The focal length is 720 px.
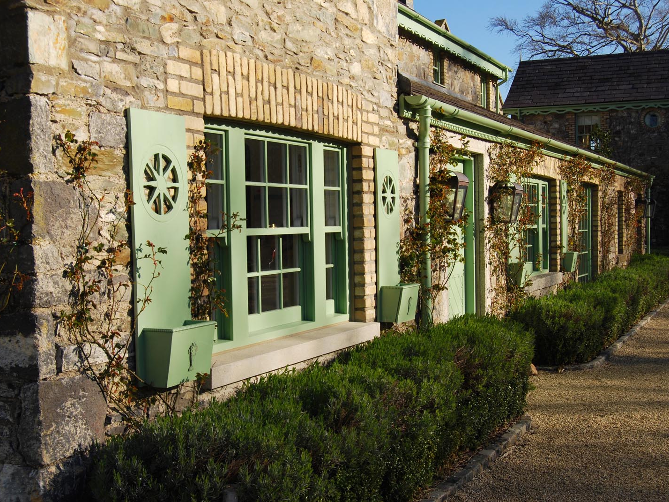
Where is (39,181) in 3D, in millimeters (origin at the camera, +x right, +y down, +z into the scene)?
(-1341, -317, 3273)

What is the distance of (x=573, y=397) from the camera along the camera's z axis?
6980 mm

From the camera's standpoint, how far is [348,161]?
5.96 m

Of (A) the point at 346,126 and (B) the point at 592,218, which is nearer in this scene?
(A) the point at 346,126

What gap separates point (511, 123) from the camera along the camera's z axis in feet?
32.6

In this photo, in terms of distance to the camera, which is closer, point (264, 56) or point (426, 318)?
point (264, 56)

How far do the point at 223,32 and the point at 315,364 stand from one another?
2161 mm

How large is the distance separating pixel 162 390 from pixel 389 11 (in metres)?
4.17

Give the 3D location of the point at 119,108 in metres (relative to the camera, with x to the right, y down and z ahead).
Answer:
(-1.10, -0.73, 3.68)

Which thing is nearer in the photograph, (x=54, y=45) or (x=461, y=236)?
(x=54, y=45)

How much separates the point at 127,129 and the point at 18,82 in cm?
59

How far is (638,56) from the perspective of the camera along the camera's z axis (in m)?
25.6

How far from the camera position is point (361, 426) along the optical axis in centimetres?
378

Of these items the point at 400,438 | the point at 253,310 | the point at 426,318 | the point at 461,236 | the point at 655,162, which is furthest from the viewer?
the point at 655,162

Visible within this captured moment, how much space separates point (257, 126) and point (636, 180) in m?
16.1

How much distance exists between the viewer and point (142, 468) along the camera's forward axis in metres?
3.09

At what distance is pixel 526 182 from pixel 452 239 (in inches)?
153

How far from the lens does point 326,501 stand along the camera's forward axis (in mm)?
3395

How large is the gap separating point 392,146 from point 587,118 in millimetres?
19773

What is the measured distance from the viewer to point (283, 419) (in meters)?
3.58

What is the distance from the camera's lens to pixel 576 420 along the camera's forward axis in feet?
20.4

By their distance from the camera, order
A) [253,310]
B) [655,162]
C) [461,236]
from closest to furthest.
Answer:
[253,310] → [461,236] → [655,162]

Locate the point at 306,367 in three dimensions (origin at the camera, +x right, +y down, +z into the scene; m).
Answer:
(-0.19, 0.81, 4.97)
